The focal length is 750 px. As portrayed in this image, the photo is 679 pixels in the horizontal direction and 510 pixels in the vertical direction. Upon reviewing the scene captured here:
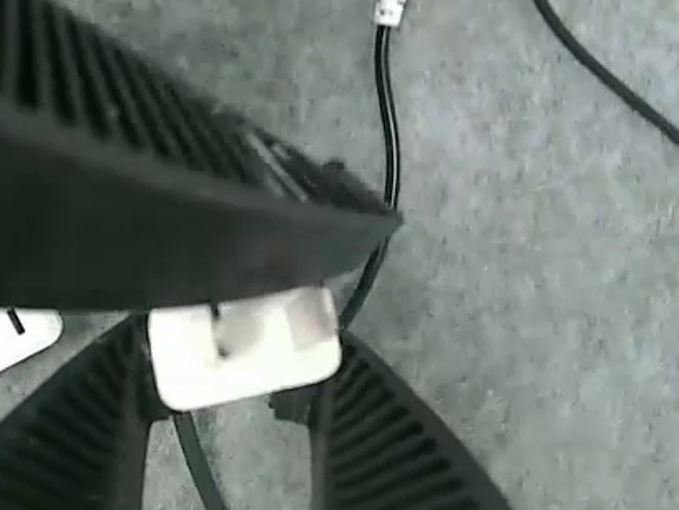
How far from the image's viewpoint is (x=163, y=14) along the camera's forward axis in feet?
0.682

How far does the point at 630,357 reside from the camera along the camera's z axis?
0.279 metres

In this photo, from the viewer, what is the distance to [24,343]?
18.3 centimetres

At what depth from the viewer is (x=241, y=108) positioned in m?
0.219

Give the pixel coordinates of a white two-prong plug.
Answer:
(231, 346)

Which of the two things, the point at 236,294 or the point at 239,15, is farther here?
the point at 239,15

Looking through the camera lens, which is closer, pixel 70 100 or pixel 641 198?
pixel 70 100

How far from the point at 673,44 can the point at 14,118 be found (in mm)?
271

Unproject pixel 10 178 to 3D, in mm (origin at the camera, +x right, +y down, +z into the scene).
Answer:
(-25, -6, 55)

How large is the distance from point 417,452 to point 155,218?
51mm

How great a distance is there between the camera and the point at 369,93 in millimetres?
233

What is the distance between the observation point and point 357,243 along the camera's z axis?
92 mm

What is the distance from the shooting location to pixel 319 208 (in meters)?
0.082

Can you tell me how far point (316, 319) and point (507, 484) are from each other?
179mm

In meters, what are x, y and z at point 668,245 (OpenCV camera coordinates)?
(0.118, -0.004, 0.281)

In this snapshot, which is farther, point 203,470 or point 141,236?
point 203,470

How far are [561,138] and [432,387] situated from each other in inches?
3.75

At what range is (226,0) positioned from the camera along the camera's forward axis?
21.4 centimetres
